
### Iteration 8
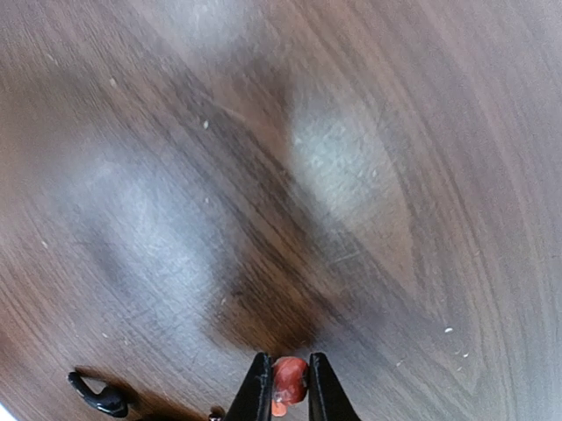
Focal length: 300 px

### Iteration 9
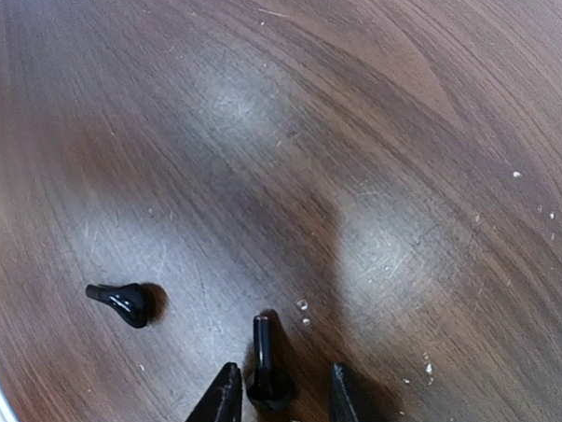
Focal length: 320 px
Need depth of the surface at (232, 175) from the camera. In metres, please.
~0.109 meters
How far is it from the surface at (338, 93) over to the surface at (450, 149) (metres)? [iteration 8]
~0.042 meters
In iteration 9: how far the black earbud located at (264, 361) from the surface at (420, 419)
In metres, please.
~0.059 meters
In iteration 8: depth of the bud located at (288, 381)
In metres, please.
~0.086 meters
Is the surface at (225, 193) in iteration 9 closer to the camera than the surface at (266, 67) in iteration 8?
No
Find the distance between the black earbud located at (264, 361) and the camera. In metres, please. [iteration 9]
~0.094 meters
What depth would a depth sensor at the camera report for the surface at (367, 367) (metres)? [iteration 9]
~0.092 meters
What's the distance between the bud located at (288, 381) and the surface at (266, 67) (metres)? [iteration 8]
~0.098 meters
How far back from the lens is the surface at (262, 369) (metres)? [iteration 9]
~0.093 meters
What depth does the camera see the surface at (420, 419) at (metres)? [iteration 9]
~0.086 meters
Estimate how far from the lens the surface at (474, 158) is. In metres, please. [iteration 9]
~0.096 meters
